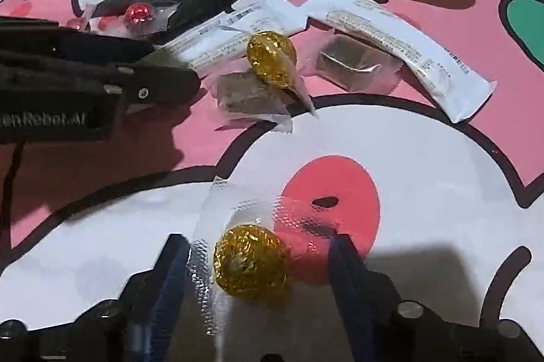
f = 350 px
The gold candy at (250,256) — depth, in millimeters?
Approx. 107 millimetres.

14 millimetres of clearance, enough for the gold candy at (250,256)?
No.

